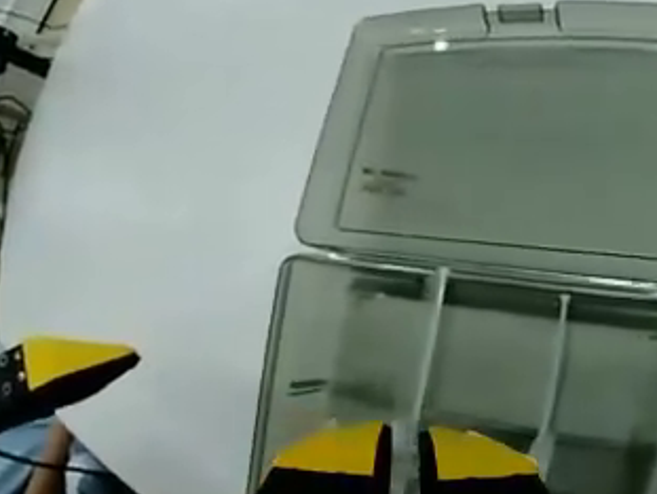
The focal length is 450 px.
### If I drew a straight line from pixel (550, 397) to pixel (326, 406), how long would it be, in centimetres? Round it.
10 cm

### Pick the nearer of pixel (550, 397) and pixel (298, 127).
pixel (550, 397)

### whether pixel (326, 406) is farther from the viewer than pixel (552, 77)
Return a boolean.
true

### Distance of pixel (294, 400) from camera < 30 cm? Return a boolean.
true

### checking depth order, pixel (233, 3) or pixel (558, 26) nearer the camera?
pixel (558, 26)

